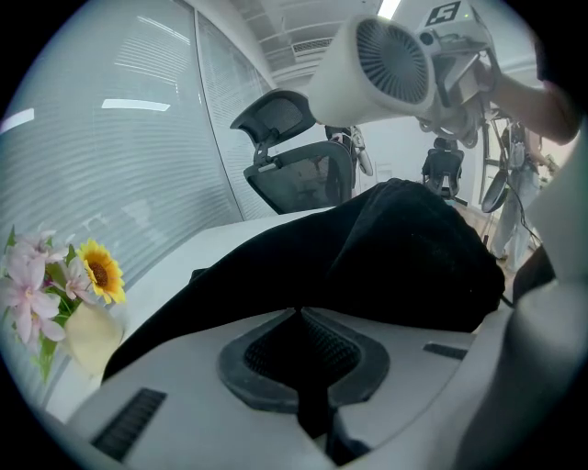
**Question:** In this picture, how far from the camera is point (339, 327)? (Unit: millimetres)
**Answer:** Roughly 71 mm

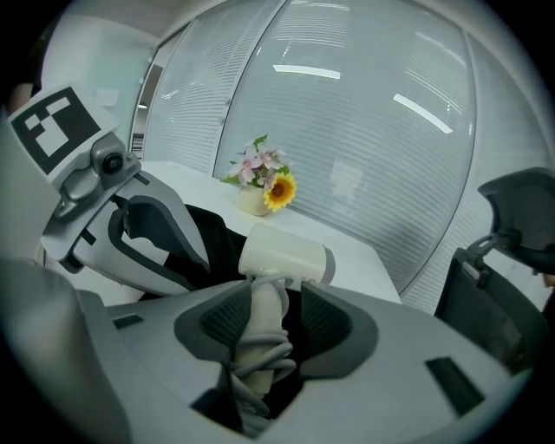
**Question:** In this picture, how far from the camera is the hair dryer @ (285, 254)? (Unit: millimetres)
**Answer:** Roughly 141 mm

